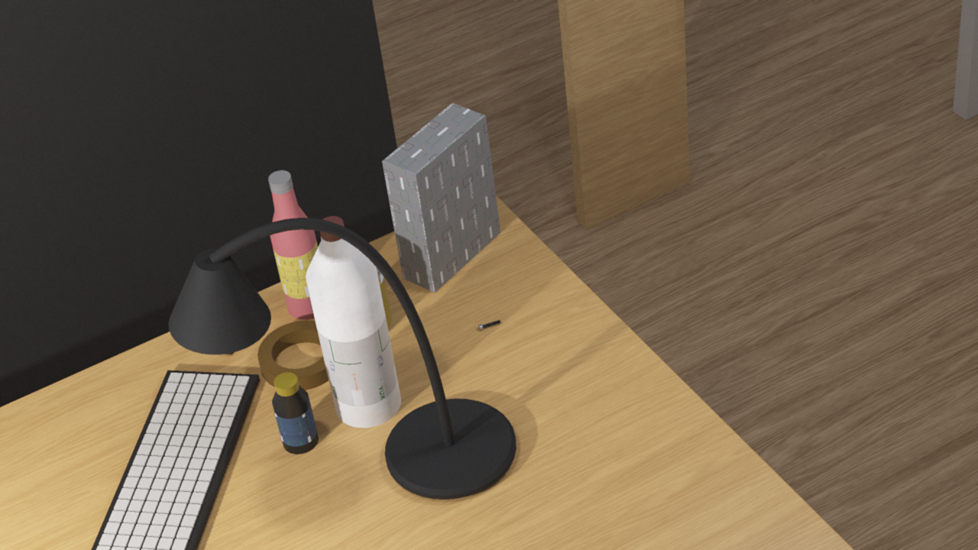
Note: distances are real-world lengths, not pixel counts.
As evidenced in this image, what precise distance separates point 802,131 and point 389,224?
1.384m

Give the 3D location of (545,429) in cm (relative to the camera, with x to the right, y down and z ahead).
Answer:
(7.2, 19.9, 230.6)

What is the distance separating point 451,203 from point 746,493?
0.594 meters

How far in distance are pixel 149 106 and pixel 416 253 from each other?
532 millimetres

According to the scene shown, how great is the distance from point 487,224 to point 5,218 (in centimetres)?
74.2

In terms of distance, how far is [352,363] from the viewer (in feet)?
7.430

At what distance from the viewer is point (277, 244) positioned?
7.969 feet

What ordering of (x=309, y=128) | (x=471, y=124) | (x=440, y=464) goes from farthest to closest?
1. (x=309, y=128)
2. (x=471, y=124)
3. (x=440, y=464)

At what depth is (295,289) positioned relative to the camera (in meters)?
2.475

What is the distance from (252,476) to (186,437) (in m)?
0.113

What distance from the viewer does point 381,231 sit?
312.0cm

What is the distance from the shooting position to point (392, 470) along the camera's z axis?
2.259 m

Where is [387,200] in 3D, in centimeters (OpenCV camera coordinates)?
(-17.5, -12.8, 308.7)

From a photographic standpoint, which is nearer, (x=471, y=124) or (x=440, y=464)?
(x=440, y=464)

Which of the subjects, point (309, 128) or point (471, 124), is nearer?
point (471, 124)

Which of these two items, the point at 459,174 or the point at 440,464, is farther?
the point at 459,174

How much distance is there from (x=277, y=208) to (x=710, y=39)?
2.277m

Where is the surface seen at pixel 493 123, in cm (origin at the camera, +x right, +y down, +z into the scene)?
(1.0, -36.3, 428.9)

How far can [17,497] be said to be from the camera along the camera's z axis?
2.310 metres

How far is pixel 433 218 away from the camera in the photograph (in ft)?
8.060

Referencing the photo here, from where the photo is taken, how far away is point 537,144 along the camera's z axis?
420.8cm

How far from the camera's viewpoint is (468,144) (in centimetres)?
246.3

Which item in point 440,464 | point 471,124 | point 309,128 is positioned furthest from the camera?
point 309,128
